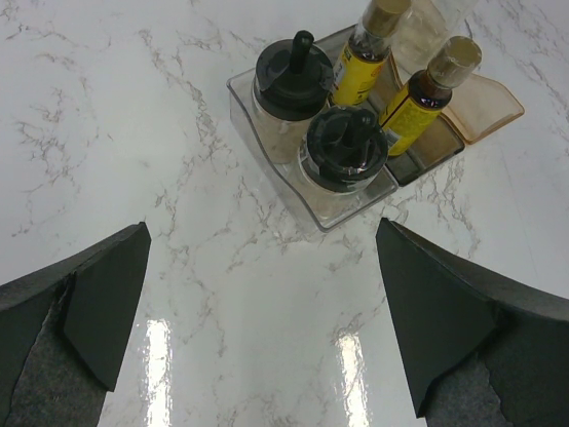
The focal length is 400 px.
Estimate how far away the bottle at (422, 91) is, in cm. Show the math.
True size ≈ 3.4 cm
Endpoints: (410, 80), (442, 108)
Apparent size = √((442 − 410)² + (108 − 80)²) = 43 px
Distance = focal length × true size / apparent size = 400 × 3.4 / 43 = 31.6 cm
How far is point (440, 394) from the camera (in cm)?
9.5
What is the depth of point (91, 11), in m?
0.444
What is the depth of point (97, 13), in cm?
44.4
